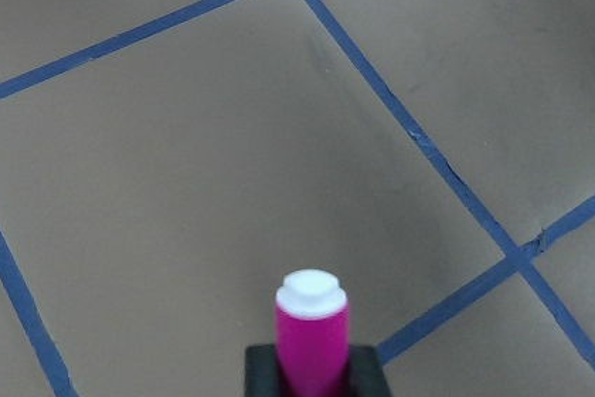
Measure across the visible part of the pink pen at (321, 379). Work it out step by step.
Real size ≈ 1.3 cm
Opposite edges: (284, 379), (344, 379)
Apparent size = 344 - 284 = 60 px
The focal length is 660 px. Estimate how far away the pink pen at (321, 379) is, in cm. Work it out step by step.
Depth = focal length * real size / apparent size = 660 * 1.3 / 60 = 14.3 cm
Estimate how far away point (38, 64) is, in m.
0.40
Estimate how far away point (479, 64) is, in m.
0.43
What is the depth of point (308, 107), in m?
0.41
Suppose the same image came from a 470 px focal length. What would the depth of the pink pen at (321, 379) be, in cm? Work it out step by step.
Depth = focal length * real size / apparent size = 470 * 1.3 / 60 = 10.2 cm
